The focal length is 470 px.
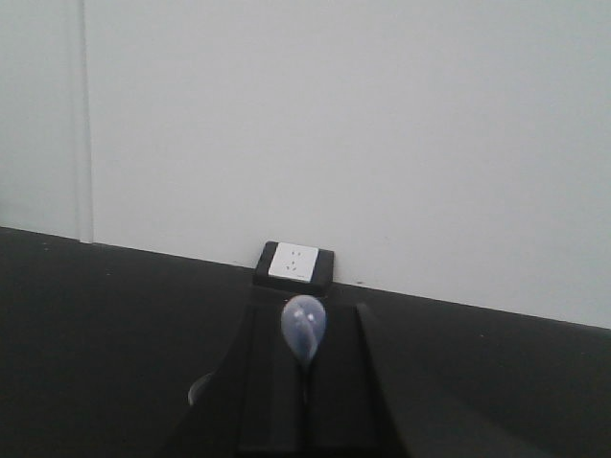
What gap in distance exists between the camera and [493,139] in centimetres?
85.0

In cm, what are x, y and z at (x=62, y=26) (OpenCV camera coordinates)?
(-50.8, -42.6, 98.2)

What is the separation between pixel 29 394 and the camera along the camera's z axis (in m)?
0.555

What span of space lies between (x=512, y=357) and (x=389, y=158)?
0.402 meters

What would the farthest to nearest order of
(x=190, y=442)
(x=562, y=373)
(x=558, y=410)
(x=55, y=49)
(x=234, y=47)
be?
(x=55, y=49) → (x=234, y=47) → (x=562, y=373) → (x=558, y=410) → (x=190, y=442)

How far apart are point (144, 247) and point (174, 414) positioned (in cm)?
59.7

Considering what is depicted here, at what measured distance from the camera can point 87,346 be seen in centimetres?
66.5

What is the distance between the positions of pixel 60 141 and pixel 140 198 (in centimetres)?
22.2

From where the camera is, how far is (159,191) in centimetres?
102.7

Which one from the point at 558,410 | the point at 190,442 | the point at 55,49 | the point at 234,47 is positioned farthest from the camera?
the point at 55,49

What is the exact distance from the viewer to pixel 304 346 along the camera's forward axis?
0.099 m

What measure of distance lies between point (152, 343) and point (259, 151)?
436mm

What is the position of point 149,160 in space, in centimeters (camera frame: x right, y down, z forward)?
(-33.6, -14.8, 101.4)

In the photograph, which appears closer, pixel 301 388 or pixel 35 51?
pixel 301 388

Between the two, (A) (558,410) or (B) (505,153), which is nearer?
(A) (558,410)

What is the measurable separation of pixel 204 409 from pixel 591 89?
2.994 ft

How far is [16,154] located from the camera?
1087 mm

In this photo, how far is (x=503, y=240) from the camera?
893mm

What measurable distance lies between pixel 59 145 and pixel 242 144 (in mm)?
430

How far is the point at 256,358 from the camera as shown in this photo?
9.4 centimetres

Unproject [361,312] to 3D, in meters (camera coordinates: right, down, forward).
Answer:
(0.013, 0.020, 0.115)

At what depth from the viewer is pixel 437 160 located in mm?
881

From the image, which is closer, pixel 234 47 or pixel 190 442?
pixel 190 442
